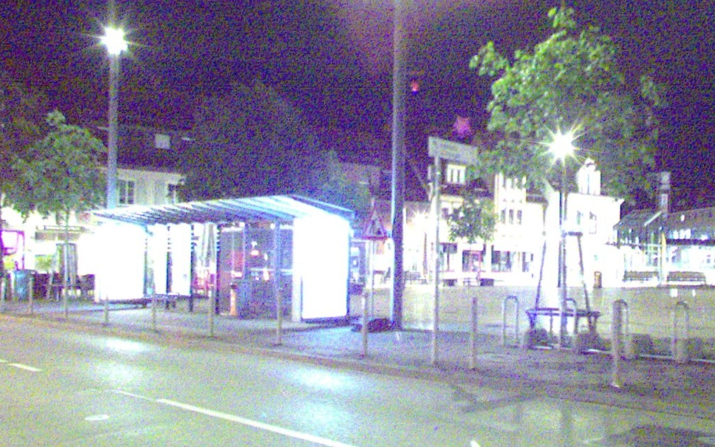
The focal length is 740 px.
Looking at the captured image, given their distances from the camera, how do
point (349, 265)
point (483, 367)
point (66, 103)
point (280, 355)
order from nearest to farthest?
point (483, 367) < point (280, 355) < point (349, 265) < point (66, 103)

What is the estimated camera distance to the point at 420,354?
1099 cm

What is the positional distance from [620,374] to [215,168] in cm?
2533

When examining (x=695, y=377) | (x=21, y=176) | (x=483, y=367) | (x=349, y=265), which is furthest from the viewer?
(x=21, y=176)

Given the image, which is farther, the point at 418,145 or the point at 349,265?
the point at 418,145

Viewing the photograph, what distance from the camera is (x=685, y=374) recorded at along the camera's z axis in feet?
28.3

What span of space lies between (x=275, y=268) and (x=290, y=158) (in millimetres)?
14235

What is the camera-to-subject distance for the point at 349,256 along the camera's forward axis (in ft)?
51.0

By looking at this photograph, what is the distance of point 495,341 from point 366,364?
3.09m

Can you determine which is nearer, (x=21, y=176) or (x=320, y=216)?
(x=320, y=216)

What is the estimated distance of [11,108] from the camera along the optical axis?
29.8m

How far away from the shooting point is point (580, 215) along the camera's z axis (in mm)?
61486

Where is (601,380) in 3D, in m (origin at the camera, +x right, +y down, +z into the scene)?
(2.86, 1.79, 8.34)

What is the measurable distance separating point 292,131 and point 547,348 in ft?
85.7

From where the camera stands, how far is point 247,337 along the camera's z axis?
44.9 ft

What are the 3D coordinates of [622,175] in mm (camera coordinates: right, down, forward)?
(4469, -789, 12125)

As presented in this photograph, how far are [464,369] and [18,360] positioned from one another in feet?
21.9

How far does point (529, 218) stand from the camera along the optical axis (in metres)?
61.3

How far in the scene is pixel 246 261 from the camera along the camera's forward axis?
59.5ft

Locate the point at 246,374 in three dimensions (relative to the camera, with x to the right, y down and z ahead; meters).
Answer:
(-1.44, 1.93, 9.76)

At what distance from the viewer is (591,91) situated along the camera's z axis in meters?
12.0

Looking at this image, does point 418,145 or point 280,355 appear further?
point 418,145

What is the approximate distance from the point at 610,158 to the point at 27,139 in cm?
2254
